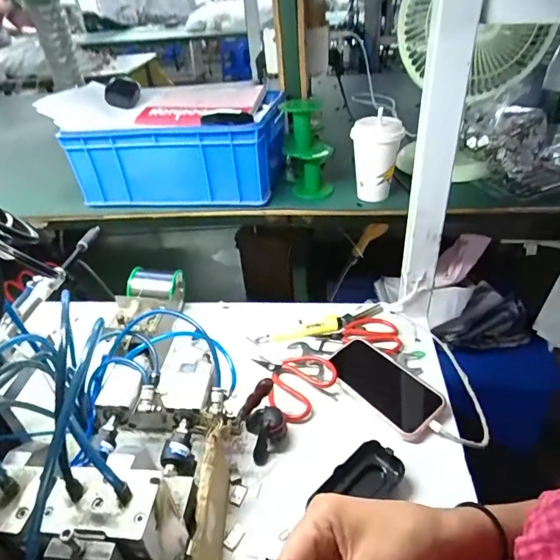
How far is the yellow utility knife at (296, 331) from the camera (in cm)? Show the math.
Edges: (256, 343), (342, 322)
Real size across the view ≈ 13.4 cm
Size in the image = sqrt((342 - 256)^2 + (343 - 322)^2) = 89 px
Focal length ≈ 430 px
Distance from the camera = focal length * real size / size in the image = 430 * 13.4 / 89 = 64.7 cm
